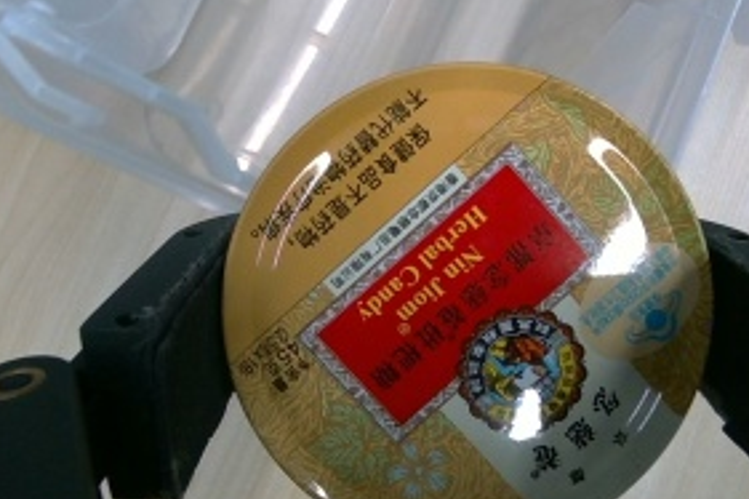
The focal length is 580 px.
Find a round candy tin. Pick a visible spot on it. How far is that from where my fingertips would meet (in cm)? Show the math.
Where the fingertips would meet: at (457, 246), depth ≈ 11.2 cm
Round candy tin: at (470, 284), depth ≈ 7.7 cm
Forward = object depth − fingertip depth = 7.7 − 11.2 = -3.5 cm
Right of the fingertips ≈ -0.2 cm
Down from the fingertips ≈ 0.3 cm
Straight-line distance = √(forward² + right² + down²) = √((-3.5)² + (-0.2)² + 0.3²) = 3.5 cm
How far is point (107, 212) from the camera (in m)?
0.245
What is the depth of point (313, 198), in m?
0.077
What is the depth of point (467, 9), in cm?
25.6
